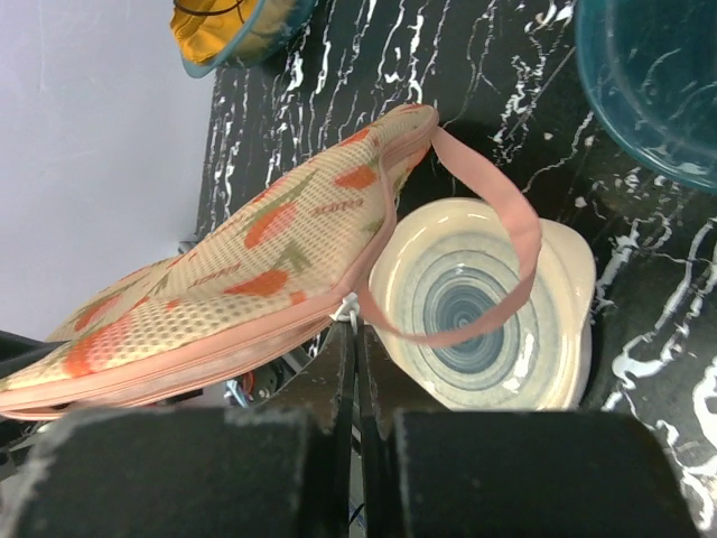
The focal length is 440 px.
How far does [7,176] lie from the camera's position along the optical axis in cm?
61.5

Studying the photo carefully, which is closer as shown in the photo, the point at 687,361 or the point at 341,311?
the point at 341,311

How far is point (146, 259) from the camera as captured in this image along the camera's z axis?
787 millimetres

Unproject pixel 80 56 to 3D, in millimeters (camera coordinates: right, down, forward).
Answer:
(-396, -304, 606)

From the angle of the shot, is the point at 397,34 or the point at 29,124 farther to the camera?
the point at 29,124

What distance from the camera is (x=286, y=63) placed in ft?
1.683

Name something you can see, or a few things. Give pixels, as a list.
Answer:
- bag (245, 269)

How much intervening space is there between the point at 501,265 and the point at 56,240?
27.52 inches

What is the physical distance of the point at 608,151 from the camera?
25.4 centimetres

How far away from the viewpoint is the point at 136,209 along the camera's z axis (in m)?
0.738

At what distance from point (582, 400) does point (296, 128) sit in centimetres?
39.9

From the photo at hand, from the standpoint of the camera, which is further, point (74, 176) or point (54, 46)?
point (74, 176)

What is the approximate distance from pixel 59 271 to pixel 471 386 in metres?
0.699

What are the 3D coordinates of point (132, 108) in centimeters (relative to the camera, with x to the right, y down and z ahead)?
(-35.5, -25.5, 67.0)

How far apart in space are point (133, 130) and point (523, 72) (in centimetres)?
61.8

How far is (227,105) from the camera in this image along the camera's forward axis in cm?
63.8

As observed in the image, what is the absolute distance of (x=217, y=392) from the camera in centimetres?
72.2

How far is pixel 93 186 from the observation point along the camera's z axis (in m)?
0.685
